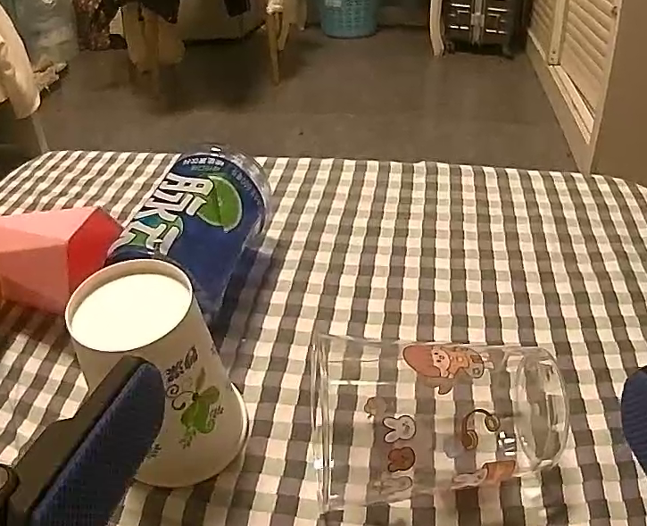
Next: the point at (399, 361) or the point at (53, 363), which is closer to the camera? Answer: point at (399, 361)
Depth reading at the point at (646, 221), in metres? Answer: 0.365
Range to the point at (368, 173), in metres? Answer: 0.433
